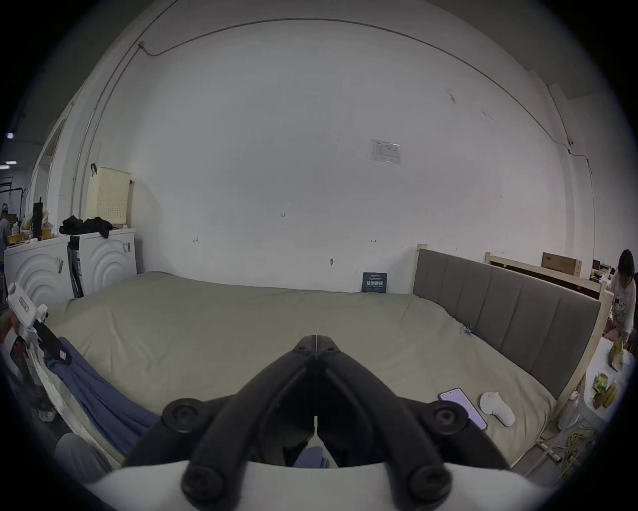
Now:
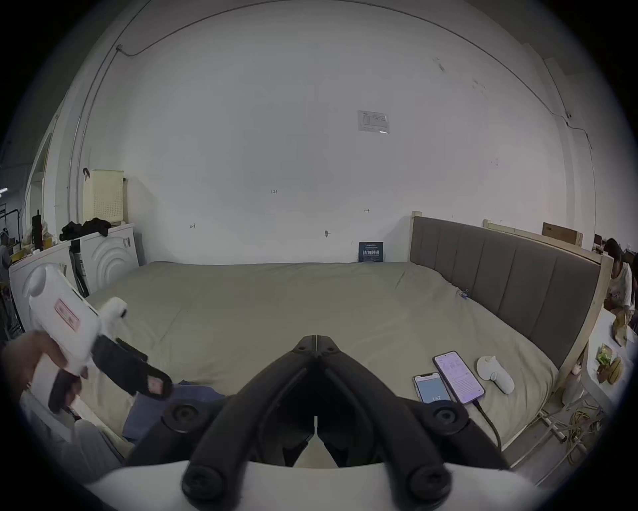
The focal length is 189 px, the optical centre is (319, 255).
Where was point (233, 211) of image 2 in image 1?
[239, 230]
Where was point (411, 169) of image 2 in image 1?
[419, 201]
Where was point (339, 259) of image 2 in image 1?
[342, 288]
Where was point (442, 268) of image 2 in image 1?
[446, 303]
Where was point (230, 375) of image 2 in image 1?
hidden
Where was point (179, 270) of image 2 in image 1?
[178, 283]
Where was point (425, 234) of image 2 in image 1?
[430, 268]
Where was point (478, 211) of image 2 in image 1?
[482, 244]
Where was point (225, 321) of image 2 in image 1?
[227, 348]
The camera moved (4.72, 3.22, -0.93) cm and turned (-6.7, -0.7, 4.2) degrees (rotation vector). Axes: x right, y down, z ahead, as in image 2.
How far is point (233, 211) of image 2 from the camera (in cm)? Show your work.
Same point in image 1: (239, 230)
Lens distortion: too large to triangulate
Depth by eye: about 117.1 cm
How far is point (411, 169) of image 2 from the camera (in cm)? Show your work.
Same point in image 1: (419, 201)
Lens distortion: too large to triangulate
Depth by eye: about 114.3 cm
